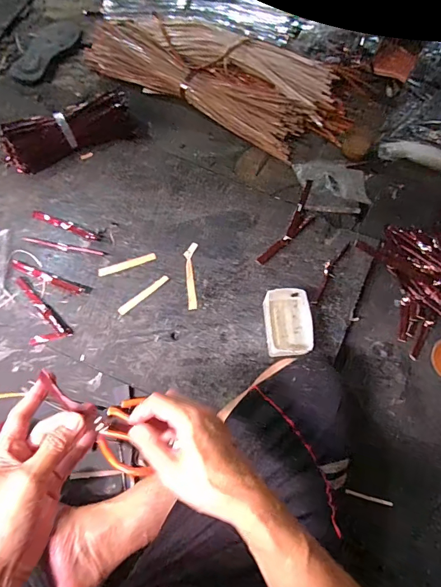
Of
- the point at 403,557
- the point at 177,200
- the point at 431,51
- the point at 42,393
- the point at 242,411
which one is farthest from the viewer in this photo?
the point at 431,51

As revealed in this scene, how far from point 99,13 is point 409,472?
1.225 m

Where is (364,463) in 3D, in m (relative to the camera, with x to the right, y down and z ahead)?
(0.232, 0.274, 0.616)

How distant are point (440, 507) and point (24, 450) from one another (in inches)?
22.95

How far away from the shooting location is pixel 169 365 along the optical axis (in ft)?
1.994

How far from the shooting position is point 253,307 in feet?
2.114

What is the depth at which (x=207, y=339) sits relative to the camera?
624 millimetres

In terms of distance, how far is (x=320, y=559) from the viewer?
324 millimetres

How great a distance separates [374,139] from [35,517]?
860mm

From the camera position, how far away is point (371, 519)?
0.600 m

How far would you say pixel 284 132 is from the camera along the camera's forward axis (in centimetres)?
81.6

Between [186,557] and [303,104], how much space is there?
0.848 meters

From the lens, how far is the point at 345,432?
63.2cm

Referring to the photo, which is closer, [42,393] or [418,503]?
[42,393]

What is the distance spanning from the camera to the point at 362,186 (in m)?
0.787

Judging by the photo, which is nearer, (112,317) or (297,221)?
(112,317)

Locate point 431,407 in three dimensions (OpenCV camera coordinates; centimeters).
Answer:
(34.2, 18.5, 62.0)

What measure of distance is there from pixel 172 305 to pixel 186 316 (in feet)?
0.103

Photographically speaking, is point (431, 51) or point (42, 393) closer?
point (42, 393)

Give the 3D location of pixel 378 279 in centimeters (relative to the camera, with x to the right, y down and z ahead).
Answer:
(27.7, -2.4, 67.2)

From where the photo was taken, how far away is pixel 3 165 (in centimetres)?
74.1

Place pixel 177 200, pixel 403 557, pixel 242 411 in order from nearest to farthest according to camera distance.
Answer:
pixel 242 411
pixel 403 557
pixel 177 200

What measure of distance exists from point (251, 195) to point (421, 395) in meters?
0.460
